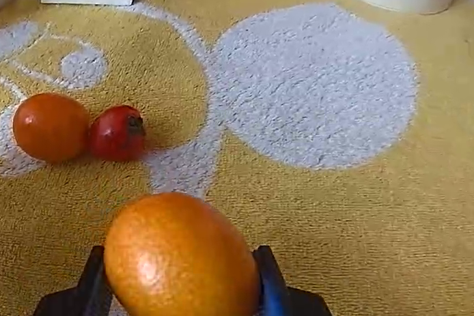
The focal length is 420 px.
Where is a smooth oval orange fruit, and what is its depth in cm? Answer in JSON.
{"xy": [180, 267], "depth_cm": 9.8}
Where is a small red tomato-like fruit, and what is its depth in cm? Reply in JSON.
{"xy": [115, 135], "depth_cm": 20.4}
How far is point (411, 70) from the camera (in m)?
0.235
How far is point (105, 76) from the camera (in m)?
0.255
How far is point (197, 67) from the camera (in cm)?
25.7
